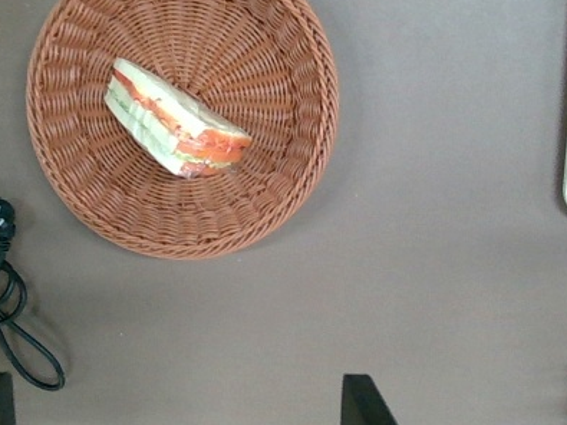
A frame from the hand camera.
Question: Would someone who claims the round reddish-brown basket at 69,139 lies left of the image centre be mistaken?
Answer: no

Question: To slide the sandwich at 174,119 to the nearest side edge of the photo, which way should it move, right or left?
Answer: left

